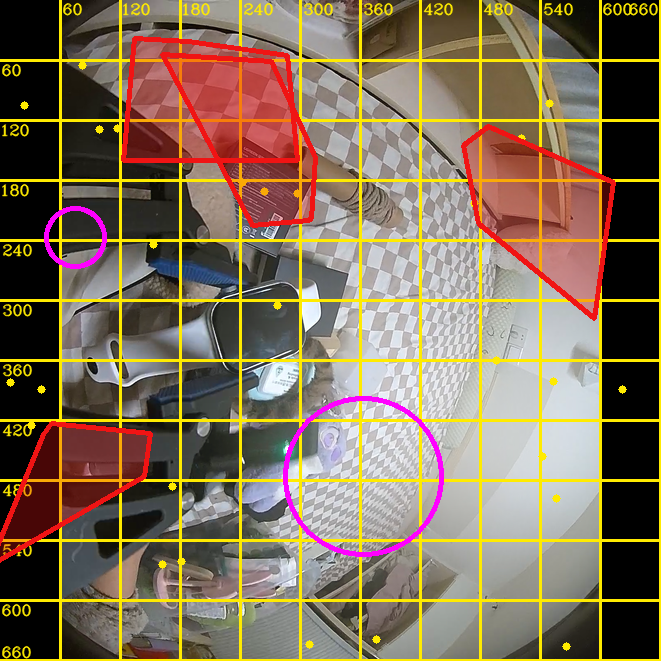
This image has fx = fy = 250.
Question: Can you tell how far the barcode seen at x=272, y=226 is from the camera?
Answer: Roughly 248 millimeters

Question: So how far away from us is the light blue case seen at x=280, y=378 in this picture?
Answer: Roughly 358 millimeters

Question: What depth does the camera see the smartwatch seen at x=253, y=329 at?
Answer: Roughly 114 millimeters

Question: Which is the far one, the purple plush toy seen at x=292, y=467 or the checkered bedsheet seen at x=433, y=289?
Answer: The checkered bedsheet

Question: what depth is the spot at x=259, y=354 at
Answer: Roughly 115 millimeters

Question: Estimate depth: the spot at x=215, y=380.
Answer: Roughly 96 millimeters

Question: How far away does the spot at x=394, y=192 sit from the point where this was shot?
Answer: Roughly 386 millimeters

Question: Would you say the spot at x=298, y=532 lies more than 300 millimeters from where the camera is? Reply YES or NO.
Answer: YES

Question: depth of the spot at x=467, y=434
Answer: Roughly 1041 millimeters

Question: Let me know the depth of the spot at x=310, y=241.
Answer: Roughly 333 millimeters

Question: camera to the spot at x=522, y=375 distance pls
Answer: Roughly 838 millimeters

